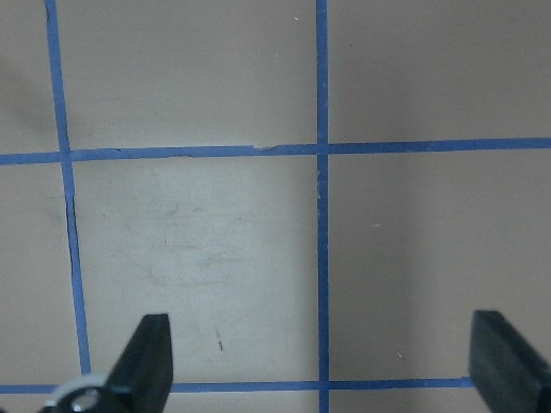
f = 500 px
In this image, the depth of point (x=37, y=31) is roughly 17.6 in.
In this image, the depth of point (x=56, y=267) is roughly 19.2 in.
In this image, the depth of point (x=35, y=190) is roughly 18.7 in.
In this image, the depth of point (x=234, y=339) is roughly 19.5 in.
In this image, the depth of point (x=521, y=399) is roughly 4.4 in.
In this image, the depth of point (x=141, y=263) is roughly 19.1 in.
